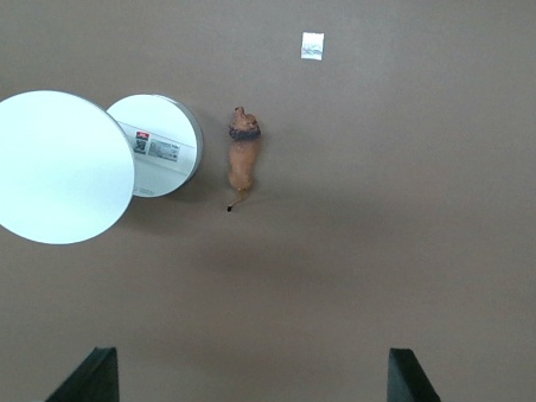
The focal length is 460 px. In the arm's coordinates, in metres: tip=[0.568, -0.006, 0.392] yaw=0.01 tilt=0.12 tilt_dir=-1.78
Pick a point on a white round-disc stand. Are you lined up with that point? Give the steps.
White round-disc stand: at (50, 166)
Spot straight below the gripper: (283, 169)
Gap right in the image ≈ -0.165 m
Gap up in the image ≈ 0.043 m
Image right, in the arm's axes = (cos(yaw), sin(yaw)) = (cos(0.01), sin(0.01)) = (1.000, 0.010)
Image up, in the arm's axes = (-sin(yaw), cos(yaw)) = (-0.010, 1.000)
Move = gap right · image right + gap up · image up = -0.165 · (1.000, 0.010) + 0.043 · (-0.010, 1.000) = (-0.165, 0.041) m
Goal = tip + move = (0.568, -0.006) + (-0.165, 0.041) = (0.403, 0.035) m
Distance to move = √((-0.165)² + 0.041²) = 0.170 m
Lined up (within 0.02 m)? 0.170 ≥ 0.02, so no
